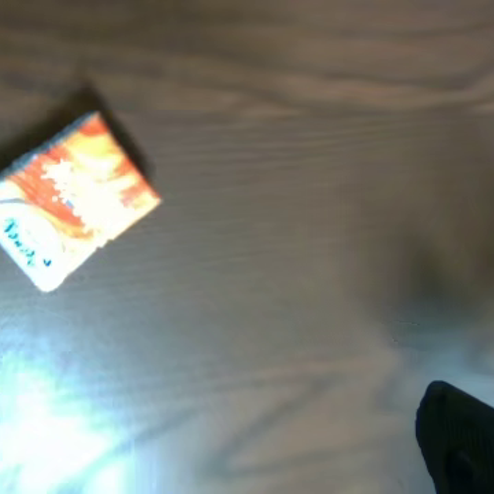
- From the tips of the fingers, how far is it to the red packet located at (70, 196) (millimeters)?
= 140
